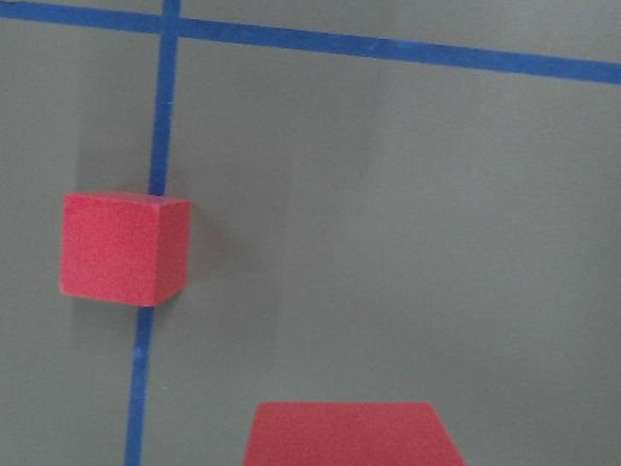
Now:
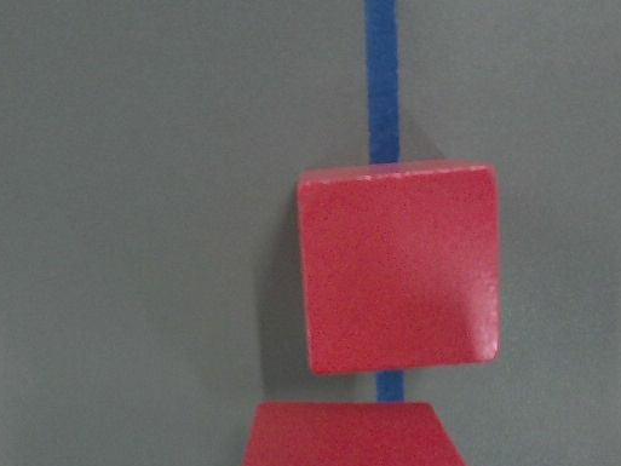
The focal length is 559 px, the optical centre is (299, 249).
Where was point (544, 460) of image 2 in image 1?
[273, 390]
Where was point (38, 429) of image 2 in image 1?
out of view
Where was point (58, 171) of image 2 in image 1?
[21, 145]
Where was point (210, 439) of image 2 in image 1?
[74, 328]
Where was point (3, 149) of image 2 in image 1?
out of view
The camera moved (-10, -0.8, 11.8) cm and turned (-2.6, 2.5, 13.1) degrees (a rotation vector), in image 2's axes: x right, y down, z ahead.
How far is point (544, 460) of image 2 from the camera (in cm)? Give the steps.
Match in image 1: (273, 390)
Lens distortion: small
With the camera's turn undone = (273, 390) rotated by (2.6, -2.5, -13.1) degrees = (279, 369)
Disparity in x = 279 - 544 = -265 px
Pixels from centre = 279 - 299 = -20 px
Depth = (focal length * move right - pixels from centre * move ahead) / disparity = (559 * (-10) - (-20) * 11.8) / (-265) = (-5590 - (-236)) / (-265) = -5354 / (-265) = 20.2 cm
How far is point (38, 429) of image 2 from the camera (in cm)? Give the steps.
Match in image 1: out of view, so can't triangulate
Estimated depth ~ 20.6 cm
